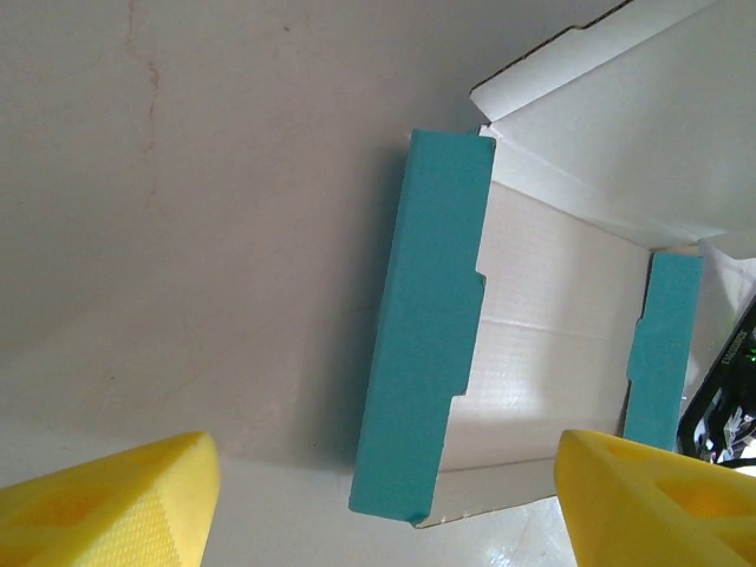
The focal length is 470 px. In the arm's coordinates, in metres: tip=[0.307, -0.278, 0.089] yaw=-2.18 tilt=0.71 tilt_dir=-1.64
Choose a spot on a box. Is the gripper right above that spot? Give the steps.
Box: pixel (528, 266)
Going straight down, the gripper lands at: (257, 373)
Gap right in the picture: about 0.138 m
Gap up in the picture: about 0.028 m
Picture right, in the arm's axes = (cos(yaw), sin(yaw)) = (cos(-2.18), sin(-2.18)) = (-0.572, -0.820)
Picture up, in the arm's axes = (-sin(yaw), cos(yaw)) = (0.820, -0.572)
Move = gap right * picture right + gap up * picture up = 0.138 * (-0.572, -0.820) + 0.028 * (0.820, -0.572) = (-0.056, -0.129) m
Goal = tip + move = (0.307, -0.278) + (-0.056, -0.129) = (0.251, -0.407) m
Distance to move = sqrt((-0.056)^2 + (-0.129)^2) = 0.141 m
Lined up (within 0.02 m)? 0.141 >= 0.02, so no
